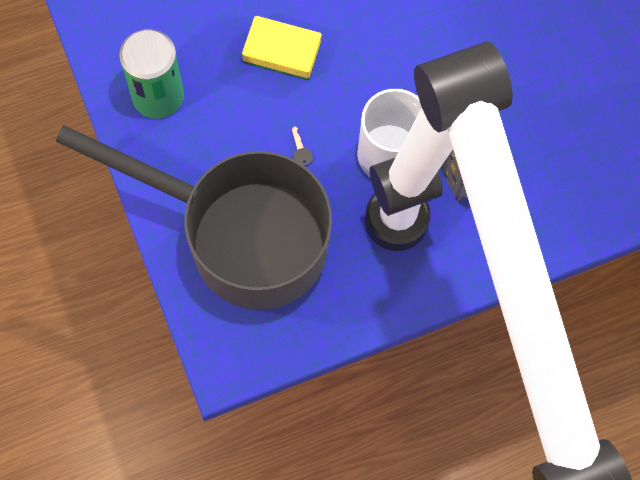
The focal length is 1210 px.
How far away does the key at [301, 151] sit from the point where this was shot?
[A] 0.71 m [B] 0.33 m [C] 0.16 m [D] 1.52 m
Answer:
D
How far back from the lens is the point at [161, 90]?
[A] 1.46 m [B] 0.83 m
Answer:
A
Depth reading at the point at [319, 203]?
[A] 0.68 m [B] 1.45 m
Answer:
B
